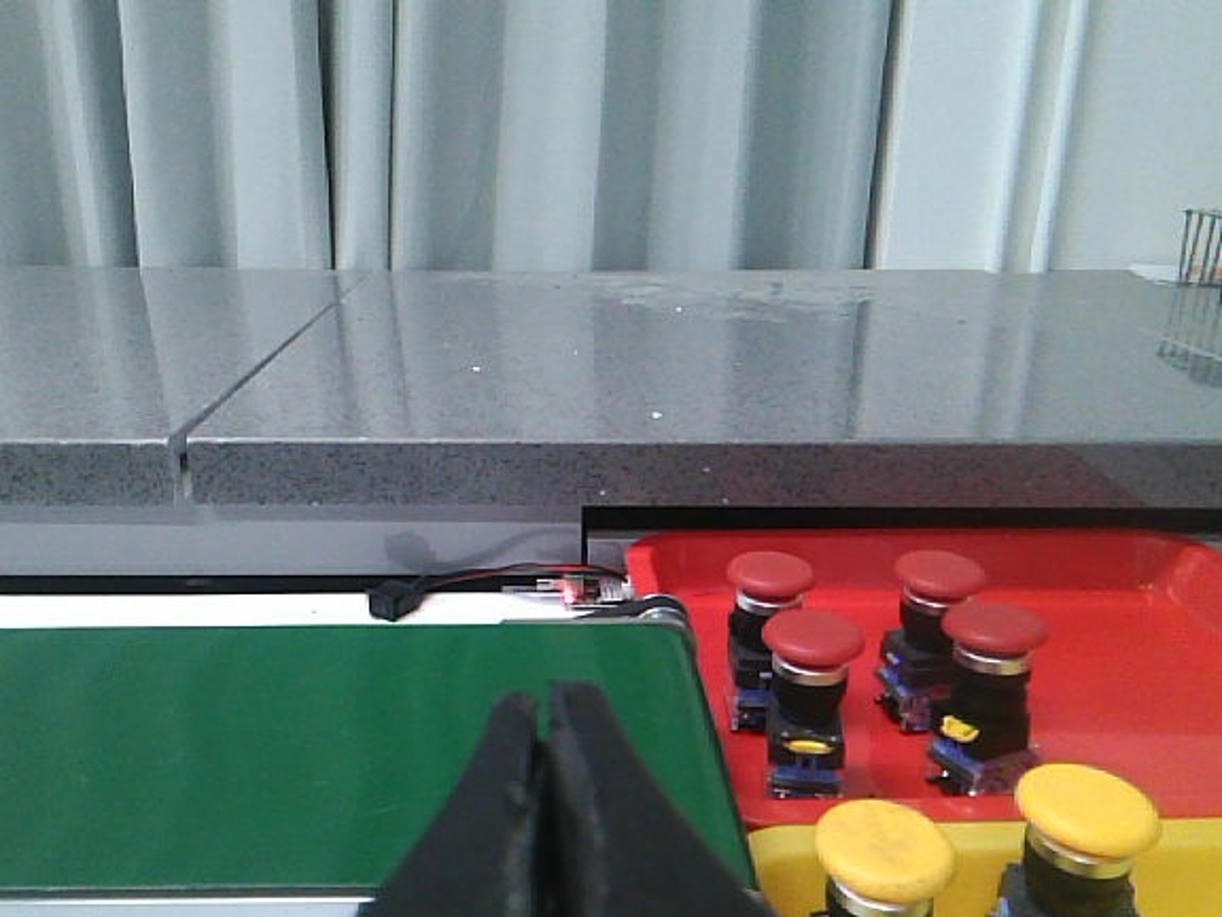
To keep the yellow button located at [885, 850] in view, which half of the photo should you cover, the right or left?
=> left
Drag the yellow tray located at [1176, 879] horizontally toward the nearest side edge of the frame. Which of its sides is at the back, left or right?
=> left
